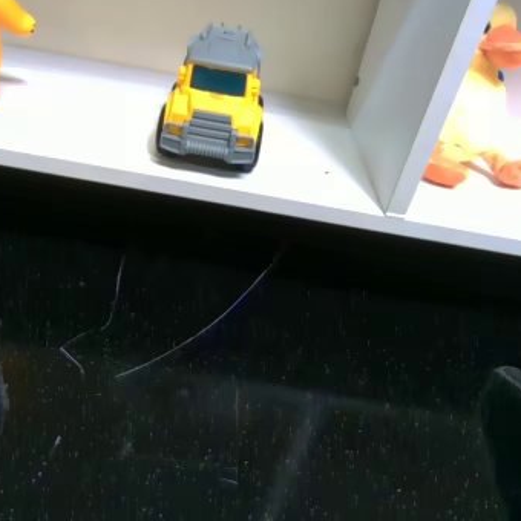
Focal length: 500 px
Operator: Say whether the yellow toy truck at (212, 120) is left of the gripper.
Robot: yep
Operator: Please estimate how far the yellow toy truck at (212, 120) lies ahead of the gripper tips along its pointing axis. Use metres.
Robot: 0.214
